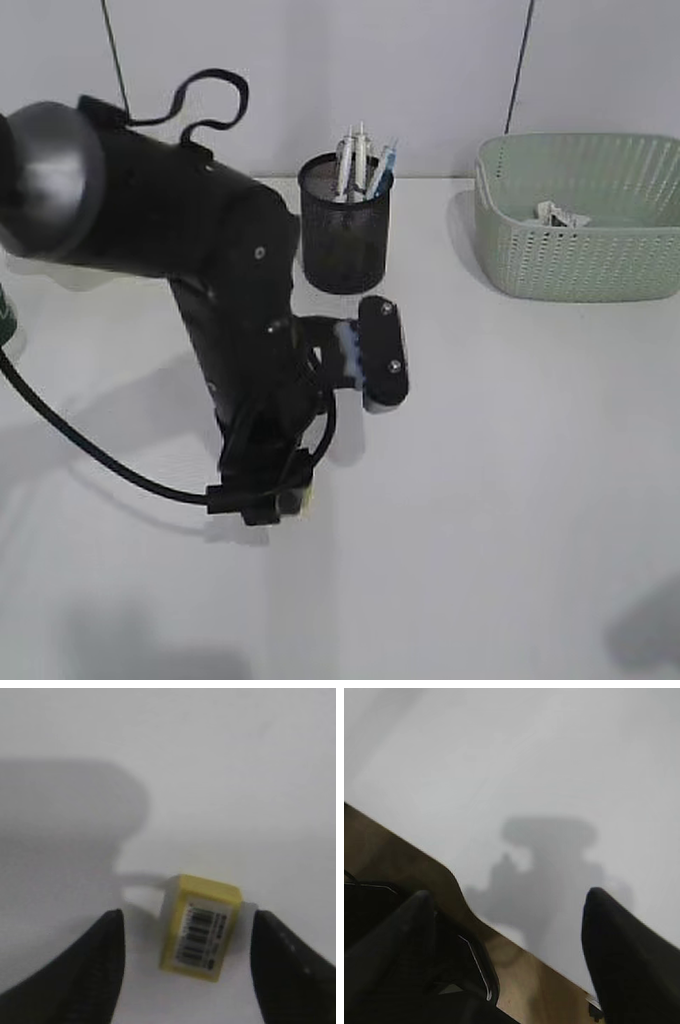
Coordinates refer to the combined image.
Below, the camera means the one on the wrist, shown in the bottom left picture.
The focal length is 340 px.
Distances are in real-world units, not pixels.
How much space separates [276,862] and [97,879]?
6.2 centimetres

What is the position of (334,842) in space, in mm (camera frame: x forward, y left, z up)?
(112, -55, 5)

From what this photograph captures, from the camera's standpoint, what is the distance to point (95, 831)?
0.383 feet

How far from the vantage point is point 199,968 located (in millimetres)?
117

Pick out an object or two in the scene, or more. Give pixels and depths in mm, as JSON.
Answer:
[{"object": "eraser", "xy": [201, 926], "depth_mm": 112}]

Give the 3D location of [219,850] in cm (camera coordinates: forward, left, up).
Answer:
(11.6, -1.7, 0.2)

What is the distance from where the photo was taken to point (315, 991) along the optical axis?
72 mm

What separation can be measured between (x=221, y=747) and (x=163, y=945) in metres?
0.068

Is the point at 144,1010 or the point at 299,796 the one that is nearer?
the point at 299,796

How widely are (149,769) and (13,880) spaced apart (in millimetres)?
62

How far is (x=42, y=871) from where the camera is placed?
0.400 ft

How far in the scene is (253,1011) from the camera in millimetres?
132

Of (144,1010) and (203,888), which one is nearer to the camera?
(203,888)

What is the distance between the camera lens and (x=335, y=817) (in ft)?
0.361

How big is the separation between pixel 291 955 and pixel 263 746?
6.2 cm

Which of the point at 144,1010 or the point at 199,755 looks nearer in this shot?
the point at 199,755

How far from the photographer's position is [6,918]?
0.128 m

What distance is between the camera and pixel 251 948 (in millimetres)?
118
